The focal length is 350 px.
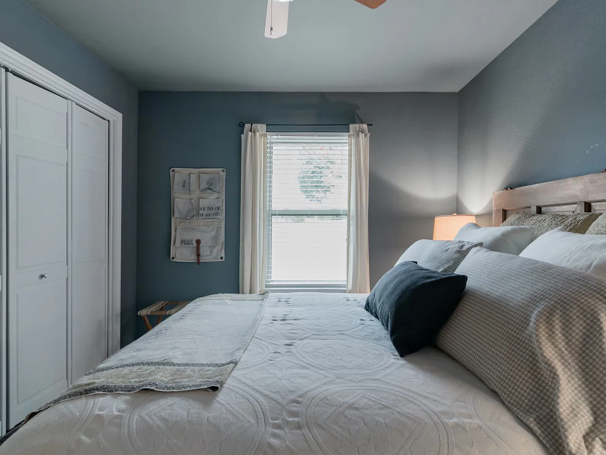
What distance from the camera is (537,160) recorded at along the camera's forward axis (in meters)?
2.22

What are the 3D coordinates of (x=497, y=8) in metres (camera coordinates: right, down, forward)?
(1.16, -1.31, 2.09)

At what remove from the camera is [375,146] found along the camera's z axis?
3385mm

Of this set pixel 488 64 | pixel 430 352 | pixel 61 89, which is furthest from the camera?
pixel 488 64

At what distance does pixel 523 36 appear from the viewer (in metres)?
2.35

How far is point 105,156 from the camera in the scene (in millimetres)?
2916

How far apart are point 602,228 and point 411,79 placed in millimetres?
2183

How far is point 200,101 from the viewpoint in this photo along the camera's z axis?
11.1 feet

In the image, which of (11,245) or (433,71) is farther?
(433,71)

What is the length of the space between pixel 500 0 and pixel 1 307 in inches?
129

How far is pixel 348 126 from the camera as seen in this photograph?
3370 mm

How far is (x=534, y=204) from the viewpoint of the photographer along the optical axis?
211 cm

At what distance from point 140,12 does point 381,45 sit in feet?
5.25

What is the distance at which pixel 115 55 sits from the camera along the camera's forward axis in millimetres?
2717

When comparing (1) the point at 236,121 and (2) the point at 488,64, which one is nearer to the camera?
(2) the point at 488,64

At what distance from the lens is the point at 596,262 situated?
1027mm

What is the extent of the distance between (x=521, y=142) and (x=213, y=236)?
2.64 metres

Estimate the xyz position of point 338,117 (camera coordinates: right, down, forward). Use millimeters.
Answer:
(345, -1061, 3389)

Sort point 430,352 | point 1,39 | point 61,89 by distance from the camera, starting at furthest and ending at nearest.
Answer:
1. point 61,89
2. point 1,39
3. point 430,352

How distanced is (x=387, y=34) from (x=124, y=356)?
2.42 m

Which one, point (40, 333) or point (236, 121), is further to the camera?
point (236, 121)

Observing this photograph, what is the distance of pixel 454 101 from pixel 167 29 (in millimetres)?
2574

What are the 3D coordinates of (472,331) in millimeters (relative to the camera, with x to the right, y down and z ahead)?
(532, 325, 1084)
